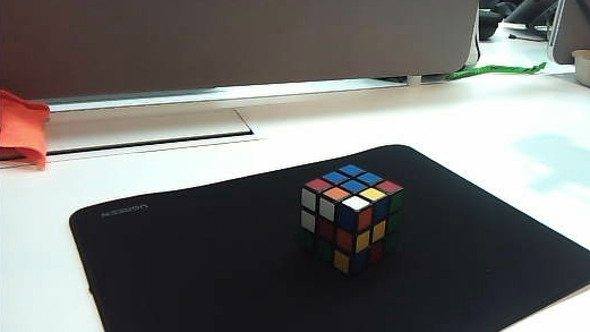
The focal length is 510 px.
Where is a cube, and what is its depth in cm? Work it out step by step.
Pixel: (350, 204)
Edges: (300, 217), (399, 221)
Apparent size = √((399 - 300)² + (221 - 217)²) = 99 px
True size ≈ 7.8 cm
Depth = focal length × true size / apparent size = 510 × 7.8 / 99 = 40.2 cm
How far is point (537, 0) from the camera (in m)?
1.164
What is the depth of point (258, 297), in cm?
35.6
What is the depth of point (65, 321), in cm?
32.7
